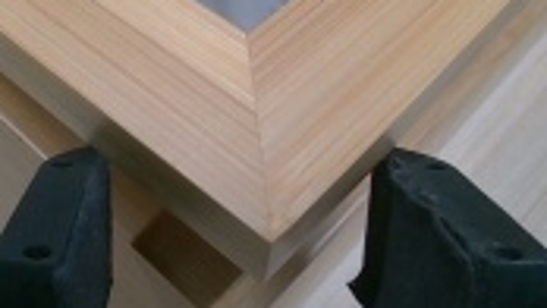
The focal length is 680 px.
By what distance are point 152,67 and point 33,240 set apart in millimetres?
30

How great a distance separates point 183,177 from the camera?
0.278ft

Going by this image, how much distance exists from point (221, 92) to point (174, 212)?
18 millimetres

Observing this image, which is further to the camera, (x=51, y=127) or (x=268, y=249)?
(x=51, y=127)

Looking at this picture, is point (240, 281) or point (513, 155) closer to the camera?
point (240, 281)

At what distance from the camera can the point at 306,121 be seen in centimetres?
9.0

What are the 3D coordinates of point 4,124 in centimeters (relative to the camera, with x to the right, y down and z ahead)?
(-4.4, -0.5, 10.6)

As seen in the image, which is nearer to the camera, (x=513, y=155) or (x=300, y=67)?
(x=300, y=67)

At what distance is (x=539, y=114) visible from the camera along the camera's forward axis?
0.797 ft

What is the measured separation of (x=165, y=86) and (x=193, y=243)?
0.073 feet

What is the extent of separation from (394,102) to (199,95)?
2.6cm

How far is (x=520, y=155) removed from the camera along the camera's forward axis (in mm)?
232

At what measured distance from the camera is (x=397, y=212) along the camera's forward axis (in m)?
0.091

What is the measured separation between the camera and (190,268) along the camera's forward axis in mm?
93

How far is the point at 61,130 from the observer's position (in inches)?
4.16

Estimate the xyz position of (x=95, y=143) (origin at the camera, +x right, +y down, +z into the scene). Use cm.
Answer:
(-2.6, -0.2, 9.5)

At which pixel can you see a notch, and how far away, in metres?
(187, 262), 0.094 metres

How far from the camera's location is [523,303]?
76mm
